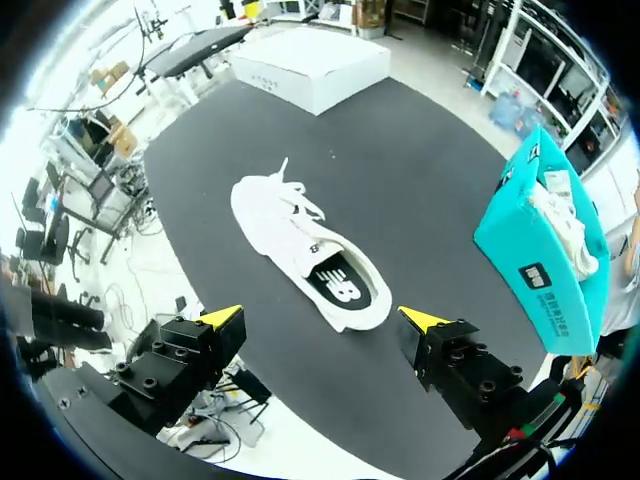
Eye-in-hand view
What's the z-distance of the shoebox at pixel 310,70 from the camera? Tell me briefly.
Approximately 333 millimetres.

How far is the dark insole at pixel 340,285 from me, looking through this camera? Tell me briefly.
I'd estimate 297 millimetres.

What depth would a depth sensor at the camera report for the surface at 433,303? Tell me briefly.
About 284 millimetres.

Is the camera more than 100 millimetres away from the surface at 427,306? True or false?
True

Do you think the surface at 326,375 or the surface at 222,288 is closer to the camera? Tell me briefly.
The nearer one is the surface at 326,375.

What's nearer the camera in this picture, the surface at 384,67 or the surface at 459,81? Tell me briefly.
The surface at 384,67, I think.

